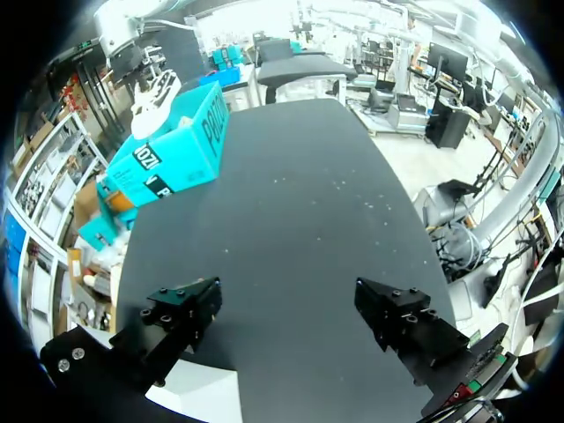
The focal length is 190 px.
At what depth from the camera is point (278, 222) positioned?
332 mm

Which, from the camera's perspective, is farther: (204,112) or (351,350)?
(204,112)

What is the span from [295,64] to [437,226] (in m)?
1.586

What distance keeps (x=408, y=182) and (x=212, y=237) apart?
1.512 meters

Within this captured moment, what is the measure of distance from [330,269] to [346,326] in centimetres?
9.3

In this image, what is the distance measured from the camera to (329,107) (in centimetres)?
57.6

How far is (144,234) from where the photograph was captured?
14.10 inches

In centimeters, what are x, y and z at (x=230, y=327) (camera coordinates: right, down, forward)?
(-8.7, 16.9, 23.9)

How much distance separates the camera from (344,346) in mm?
206

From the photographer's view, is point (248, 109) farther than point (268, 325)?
Yes

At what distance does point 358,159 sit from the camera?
40.4 cm

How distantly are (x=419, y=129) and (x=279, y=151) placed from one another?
6.564 ft

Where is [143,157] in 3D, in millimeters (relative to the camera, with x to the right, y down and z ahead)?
(-318, -131, 304)

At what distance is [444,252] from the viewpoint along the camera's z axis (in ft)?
2.515

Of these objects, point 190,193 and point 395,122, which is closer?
point 190,193

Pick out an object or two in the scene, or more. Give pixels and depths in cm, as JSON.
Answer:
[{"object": "black table", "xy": [291, 177], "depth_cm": 39.0}]

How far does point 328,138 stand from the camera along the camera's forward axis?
1.506 feet

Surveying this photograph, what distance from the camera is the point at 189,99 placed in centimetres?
53.2
